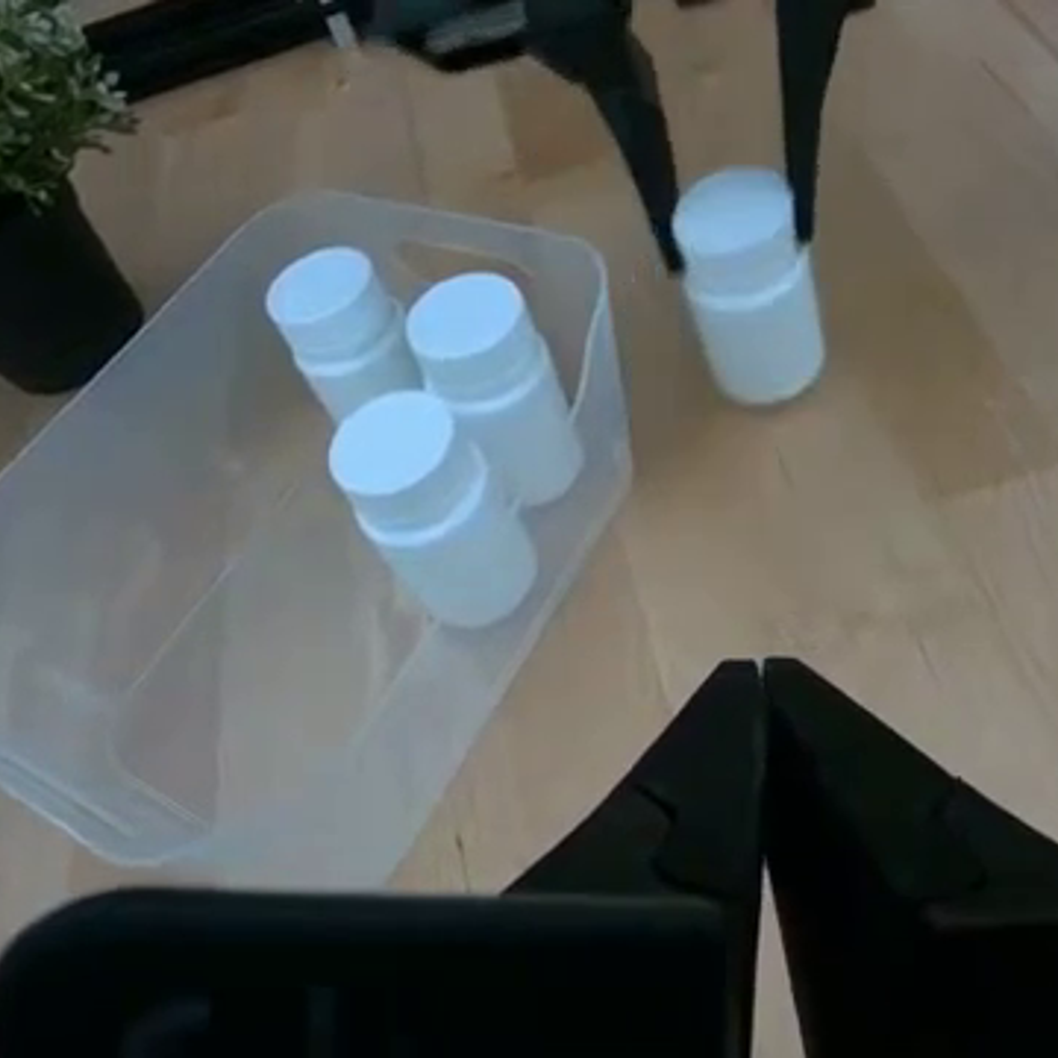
Would nudging the white cap located at [733, 221] rightward in the camera's view give it more room from the bottle located at [412, 474]?
Yes
The arm sets a ruler down so it separates the bottle located at [412, 474] from the white cap located at [733, 221]. Which side of the ruler is the white cap located at [733, 221] on in the image, right or left?
Right
